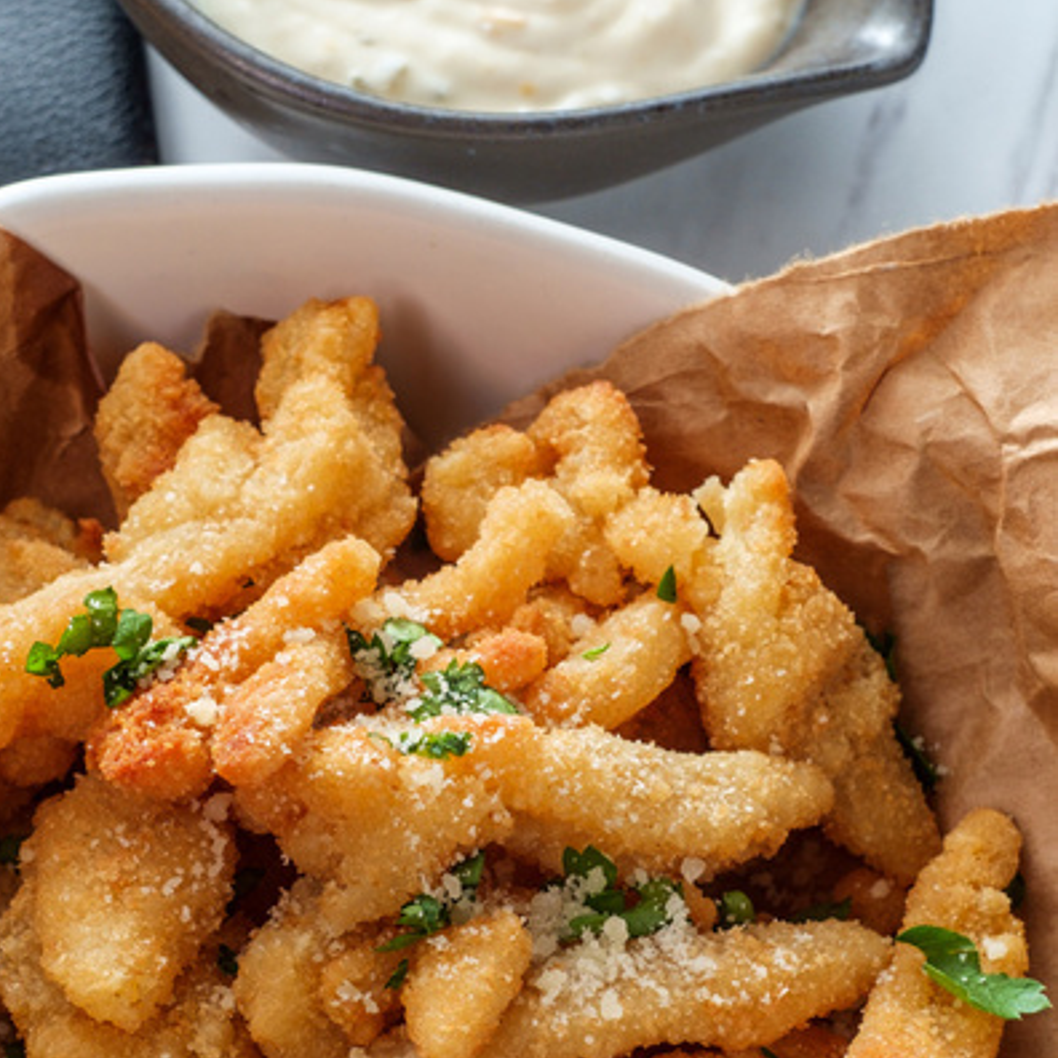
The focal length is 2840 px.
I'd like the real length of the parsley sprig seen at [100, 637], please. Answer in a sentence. My estimate is 2.0 cm.
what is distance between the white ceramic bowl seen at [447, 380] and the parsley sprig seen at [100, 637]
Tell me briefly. About 7.4 cm, straight-line.
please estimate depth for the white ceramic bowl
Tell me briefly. 38.4 cm.
